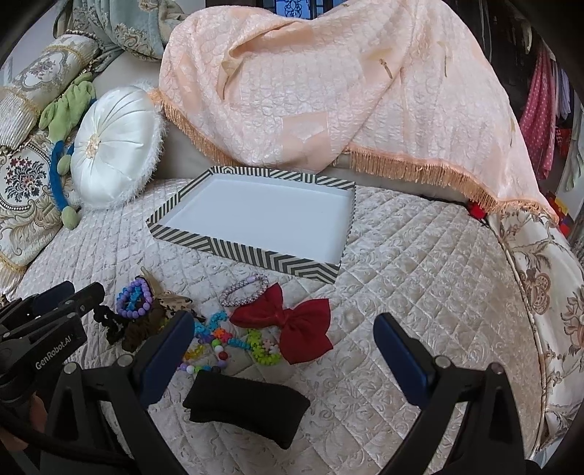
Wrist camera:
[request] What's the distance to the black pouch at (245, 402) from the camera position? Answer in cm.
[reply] Close to 14.7 cm.
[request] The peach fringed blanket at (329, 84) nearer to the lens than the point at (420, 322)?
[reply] No.
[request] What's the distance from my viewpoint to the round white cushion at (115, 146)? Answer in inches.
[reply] I'd estimate 15.6 in.
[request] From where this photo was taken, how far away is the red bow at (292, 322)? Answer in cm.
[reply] 22.1 cm.
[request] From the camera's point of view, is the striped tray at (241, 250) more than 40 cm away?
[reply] No.
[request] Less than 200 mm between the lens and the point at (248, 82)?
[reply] No.
